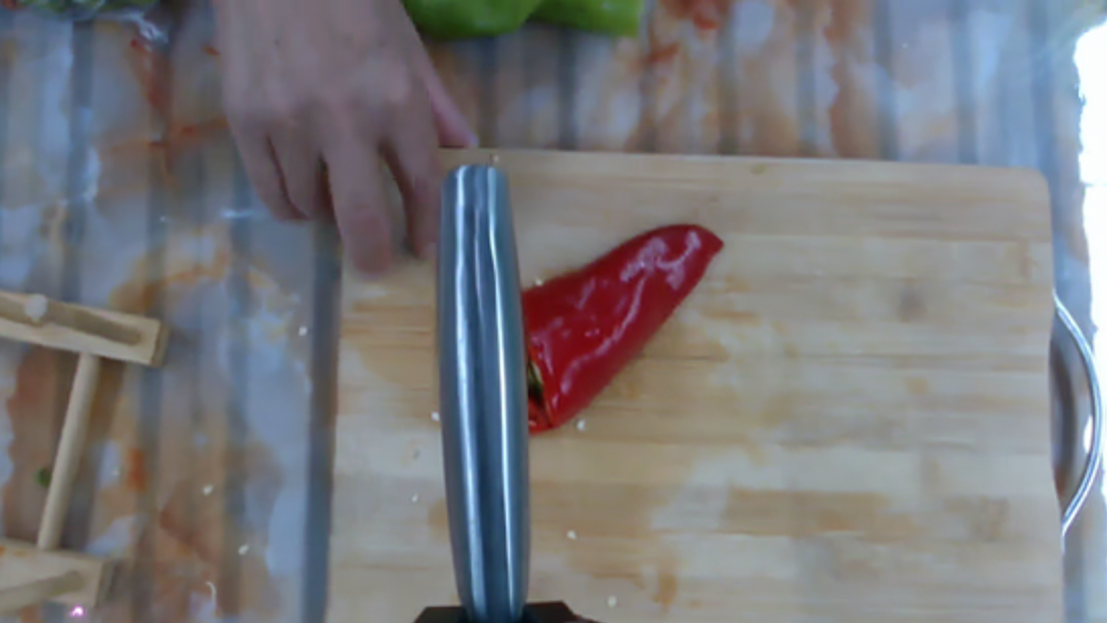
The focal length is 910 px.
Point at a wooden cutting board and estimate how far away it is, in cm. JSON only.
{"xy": [794, 498], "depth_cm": 42.4}
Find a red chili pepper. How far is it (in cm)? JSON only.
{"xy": [598, 312], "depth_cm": 40.5}
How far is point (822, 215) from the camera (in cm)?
44.0
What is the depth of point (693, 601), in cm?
41.8
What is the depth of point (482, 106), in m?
0.460
